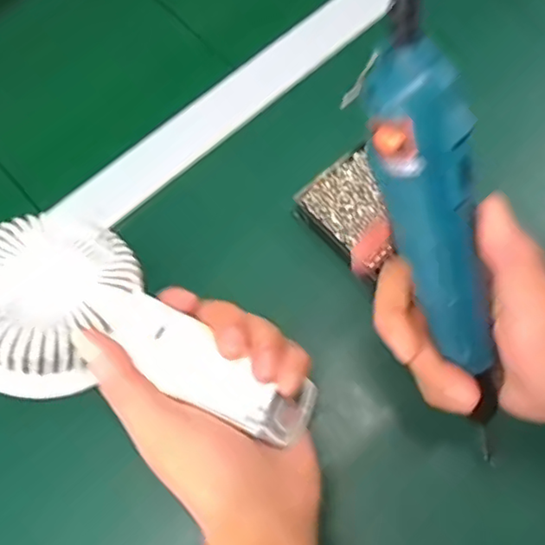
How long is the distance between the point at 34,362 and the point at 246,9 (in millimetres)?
887

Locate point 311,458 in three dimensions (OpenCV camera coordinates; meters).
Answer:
(0.022, 0.093, 0.311)

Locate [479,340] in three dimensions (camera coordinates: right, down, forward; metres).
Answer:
(0.099, 0.032, 0.275)

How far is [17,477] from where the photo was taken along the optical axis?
0.896 metres

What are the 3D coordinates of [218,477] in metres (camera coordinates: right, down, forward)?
(-0.022, 0.090, 0.279)

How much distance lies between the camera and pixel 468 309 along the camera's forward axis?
0.264 m

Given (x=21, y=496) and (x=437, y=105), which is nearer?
(x=437, y=105)

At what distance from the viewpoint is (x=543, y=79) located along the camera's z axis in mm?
420

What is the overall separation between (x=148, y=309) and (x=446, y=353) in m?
0.151

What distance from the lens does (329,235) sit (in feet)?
1.334

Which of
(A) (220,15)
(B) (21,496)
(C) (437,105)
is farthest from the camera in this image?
(A) (220,15)

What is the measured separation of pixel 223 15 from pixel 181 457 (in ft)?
3.009

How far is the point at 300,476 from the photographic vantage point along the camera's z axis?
0.993 feet

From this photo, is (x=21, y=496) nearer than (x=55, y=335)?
No

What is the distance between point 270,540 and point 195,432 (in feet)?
0.191

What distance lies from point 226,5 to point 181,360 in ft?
2.877

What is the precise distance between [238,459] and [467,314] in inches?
4.94

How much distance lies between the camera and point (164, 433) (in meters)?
0.281

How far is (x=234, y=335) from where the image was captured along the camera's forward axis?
0.311 m

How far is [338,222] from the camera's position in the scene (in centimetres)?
40.1

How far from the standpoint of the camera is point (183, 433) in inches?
11.13

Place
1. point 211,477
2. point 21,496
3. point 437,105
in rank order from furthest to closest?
point 21,496
point 211,477
point 437,105
